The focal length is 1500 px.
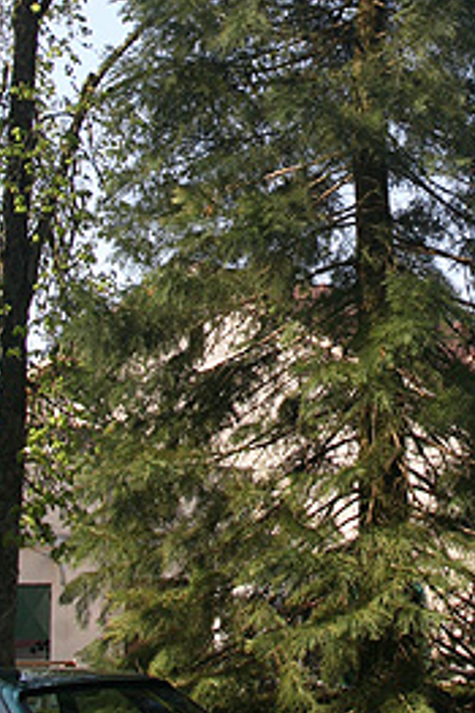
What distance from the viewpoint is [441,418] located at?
1034 cm

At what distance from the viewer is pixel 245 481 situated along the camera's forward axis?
11.3 metres

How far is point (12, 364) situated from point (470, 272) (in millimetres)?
3708

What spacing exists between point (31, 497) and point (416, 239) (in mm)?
4161

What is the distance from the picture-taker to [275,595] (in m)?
10.6

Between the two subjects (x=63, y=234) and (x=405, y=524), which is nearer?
(x=405, y=524)

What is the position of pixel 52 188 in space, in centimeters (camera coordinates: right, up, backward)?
(-150, 137, -1229)

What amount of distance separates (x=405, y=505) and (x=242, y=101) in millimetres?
3442

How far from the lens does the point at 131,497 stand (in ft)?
37.6

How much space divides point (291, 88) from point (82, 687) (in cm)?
475

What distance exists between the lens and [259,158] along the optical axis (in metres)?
11.6

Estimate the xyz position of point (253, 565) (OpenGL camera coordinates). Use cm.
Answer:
(12, -139, -1038)

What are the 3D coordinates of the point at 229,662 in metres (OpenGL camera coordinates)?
(-0.04, -2.16, -11.09)

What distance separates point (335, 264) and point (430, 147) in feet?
3.83

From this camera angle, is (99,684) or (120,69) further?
(120,69)

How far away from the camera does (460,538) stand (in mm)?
10400

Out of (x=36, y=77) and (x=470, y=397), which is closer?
(x=470, y=397)

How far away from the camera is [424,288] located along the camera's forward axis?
10.6 metres

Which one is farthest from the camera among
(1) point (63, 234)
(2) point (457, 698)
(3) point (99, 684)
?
(1) point (63, 234)

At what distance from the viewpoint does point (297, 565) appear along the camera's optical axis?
10313 mm

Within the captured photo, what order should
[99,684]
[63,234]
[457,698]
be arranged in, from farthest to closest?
[63,234] → [457,698] → [99,684]

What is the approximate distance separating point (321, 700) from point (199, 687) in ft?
3.03

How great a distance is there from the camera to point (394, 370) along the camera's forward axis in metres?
10.6
